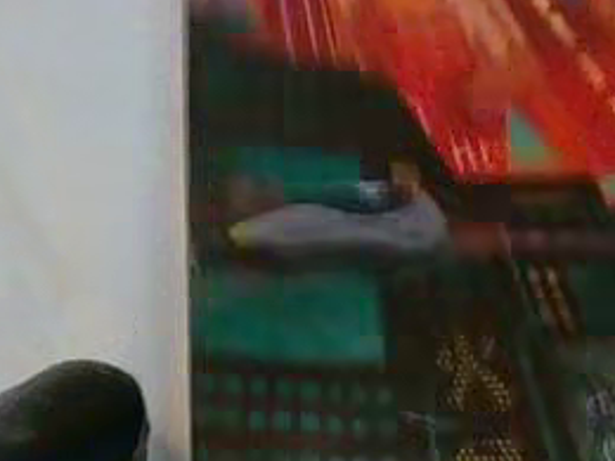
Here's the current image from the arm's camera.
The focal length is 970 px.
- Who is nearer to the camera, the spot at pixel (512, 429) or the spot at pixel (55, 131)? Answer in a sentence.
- That would be the spot at pixel (512, 429).
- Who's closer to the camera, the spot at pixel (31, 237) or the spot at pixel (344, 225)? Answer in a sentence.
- The spot at pixel (344, 225) is nearer the lens.
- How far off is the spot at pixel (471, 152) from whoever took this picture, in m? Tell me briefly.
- About 0.126 metres from the camera.
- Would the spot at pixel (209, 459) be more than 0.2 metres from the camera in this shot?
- no
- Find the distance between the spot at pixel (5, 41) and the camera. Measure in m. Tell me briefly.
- Around 0.166 metres.
